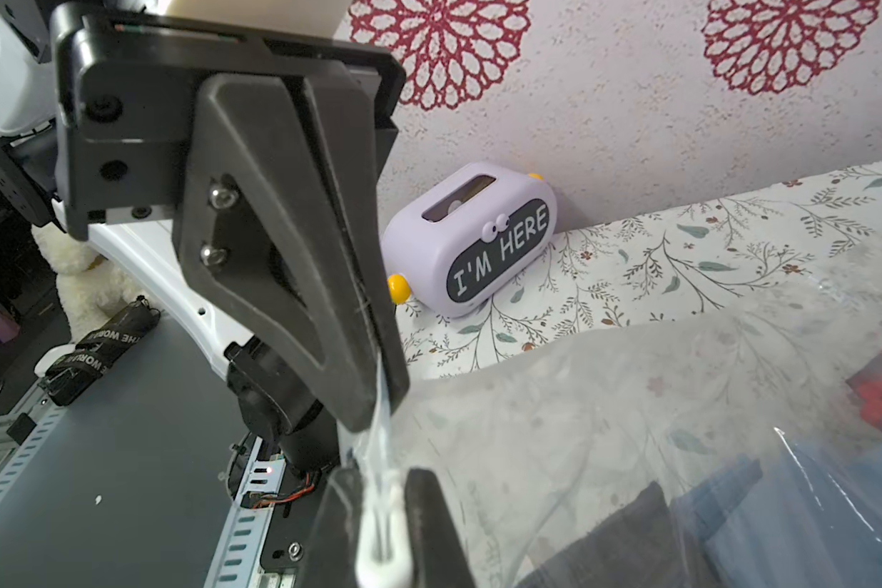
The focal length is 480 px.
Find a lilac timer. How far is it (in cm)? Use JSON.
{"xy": [477, 228], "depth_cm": 51.2}
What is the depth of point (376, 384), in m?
0.107
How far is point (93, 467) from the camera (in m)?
0.559
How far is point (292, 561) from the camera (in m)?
0.381
